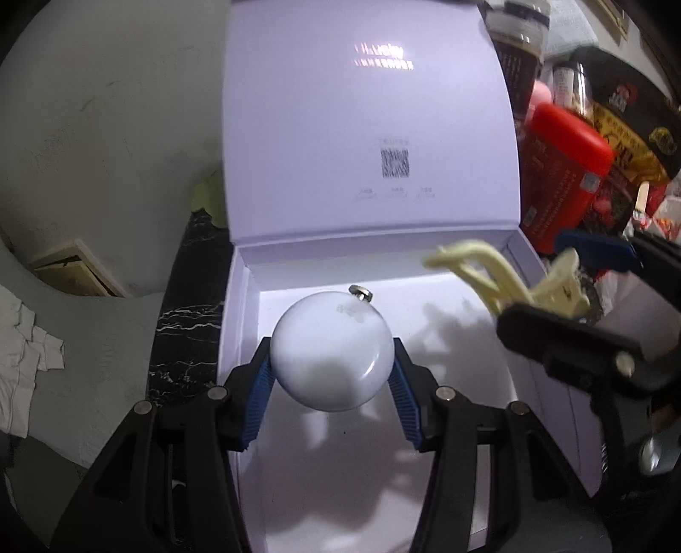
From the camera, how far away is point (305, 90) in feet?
0.460

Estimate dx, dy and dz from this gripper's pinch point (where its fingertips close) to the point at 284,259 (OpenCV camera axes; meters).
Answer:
(-0.033, -0.044, 0.050)

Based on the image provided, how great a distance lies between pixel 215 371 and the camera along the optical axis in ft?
0.565

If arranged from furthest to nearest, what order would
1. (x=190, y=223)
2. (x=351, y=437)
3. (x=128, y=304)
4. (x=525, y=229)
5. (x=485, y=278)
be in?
(x=128, y=304), (x=190, y=223), (x=525, y=229), (x=351, y=437), (x=485, y=278)

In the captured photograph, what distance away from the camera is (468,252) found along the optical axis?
0.067 m

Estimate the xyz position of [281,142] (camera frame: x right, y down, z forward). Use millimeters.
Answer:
(-32, -83, 149)

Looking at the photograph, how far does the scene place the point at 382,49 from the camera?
0.133 metres

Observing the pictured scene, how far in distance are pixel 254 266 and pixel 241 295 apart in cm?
2.6

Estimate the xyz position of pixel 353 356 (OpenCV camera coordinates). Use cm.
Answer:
(0.8, 3.0, 9.1)

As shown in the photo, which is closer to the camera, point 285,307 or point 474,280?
point 474,280

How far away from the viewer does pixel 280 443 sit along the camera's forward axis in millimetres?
140

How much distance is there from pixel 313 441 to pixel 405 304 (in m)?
0.121

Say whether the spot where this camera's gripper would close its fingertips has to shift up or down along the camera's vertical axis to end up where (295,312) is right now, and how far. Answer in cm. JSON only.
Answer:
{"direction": "up", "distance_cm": 1.9}

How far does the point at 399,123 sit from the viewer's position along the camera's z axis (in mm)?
149

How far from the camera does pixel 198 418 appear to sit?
0.060 metres

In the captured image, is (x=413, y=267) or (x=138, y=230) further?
(x=138, y=230)

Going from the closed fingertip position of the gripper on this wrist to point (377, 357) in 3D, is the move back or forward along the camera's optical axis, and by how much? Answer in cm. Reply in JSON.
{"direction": "back", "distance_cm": 3.9}

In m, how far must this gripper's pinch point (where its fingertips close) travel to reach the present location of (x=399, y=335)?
0.072

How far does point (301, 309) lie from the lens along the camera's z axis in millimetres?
101

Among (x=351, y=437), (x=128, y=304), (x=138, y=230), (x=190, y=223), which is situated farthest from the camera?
(x=128, y=304)

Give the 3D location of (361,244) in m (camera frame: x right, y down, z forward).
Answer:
(0.020, -0.019, 0.176)

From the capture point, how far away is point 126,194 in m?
0.359

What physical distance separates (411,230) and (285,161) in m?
0.094

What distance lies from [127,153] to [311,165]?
1.245ft

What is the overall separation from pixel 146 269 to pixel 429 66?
669mm

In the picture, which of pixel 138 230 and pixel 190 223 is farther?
pixel 138 230

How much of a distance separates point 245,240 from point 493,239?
0.188m
